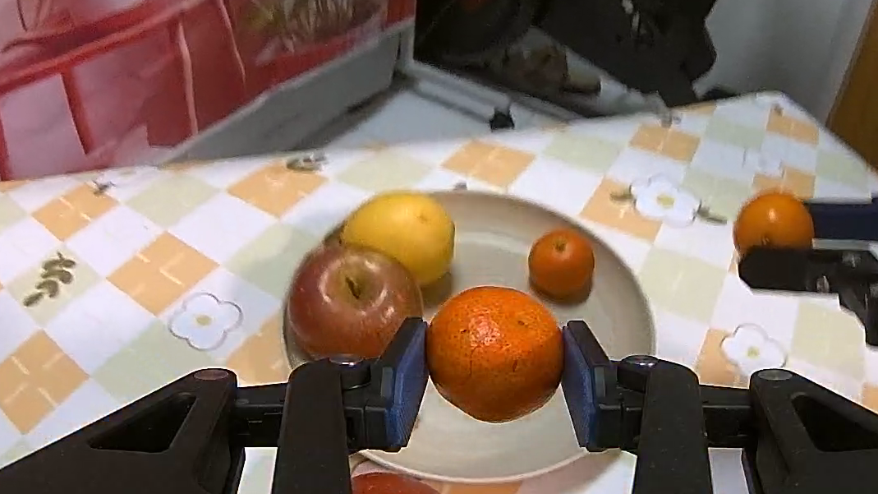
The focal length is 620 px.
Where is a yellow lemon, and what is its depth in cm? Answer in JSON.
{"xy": [410, 228], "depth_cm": 32.0}
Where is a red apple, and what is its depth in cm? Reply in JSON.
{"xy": [350, 298], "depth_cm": 27.6}
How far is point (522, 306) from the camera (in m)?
0.149
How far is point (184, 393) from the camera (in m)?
0.086
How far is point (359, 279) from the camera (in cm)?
28.2
